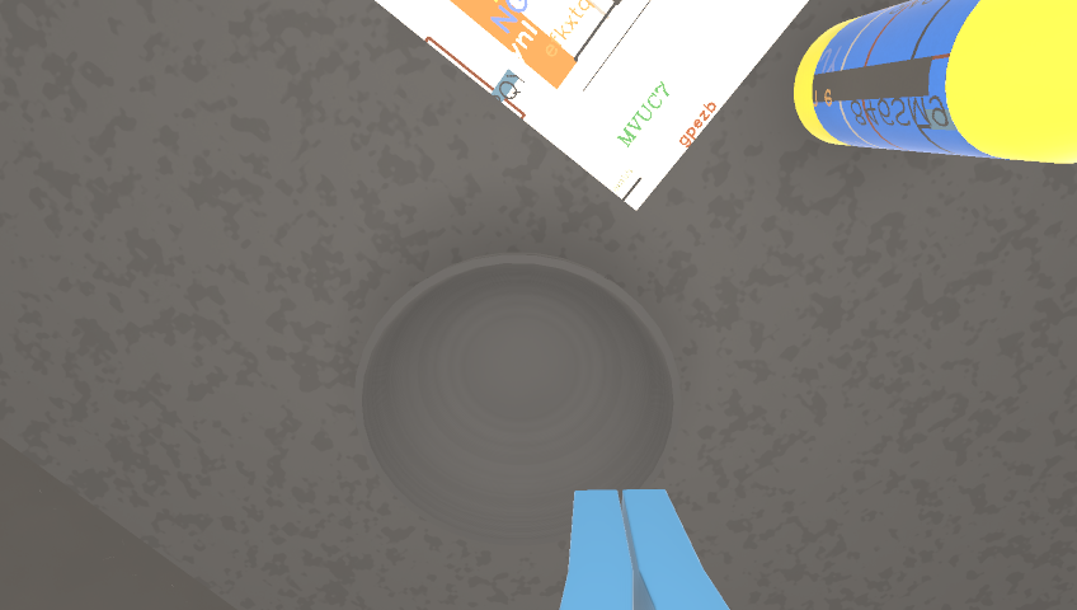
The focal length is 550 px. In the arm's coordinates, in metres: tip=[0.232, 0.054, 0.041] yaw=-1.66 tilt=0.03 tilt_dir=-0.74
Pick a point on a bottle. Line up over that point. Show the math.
Bottle: pixel (948, 79)
Where the gripper would land: (572, 302)
Gap right in the image ≈ 0.087 m
Gap up in the image ≈ 0.081 m
Image right, in the arm's axes = (cos(yaw), sin(yaw)) = (cos(-1.66), sin(-1.66)) = (-0.089, -0.996)
Image up, in the arm's axes = (-sin(yaw), cos(yaw)) = (0.996, -0.089)
Move = gap right * image right + gap up * image up = 0.087 * (-0.089, -0.996) + 0.081 * (0.996, -0.089) = (0.073, -0.094) m
Target = tip + move = (0.232, 0.054) + (0.073, -0.094) = (0.305, -0.040) m
Length of the move = sqrt(0.073^2 + (-0.094)^2) = 0.119 m
Lined up before the move (within 0.02 m)? 0.119 >= 0.02, so no
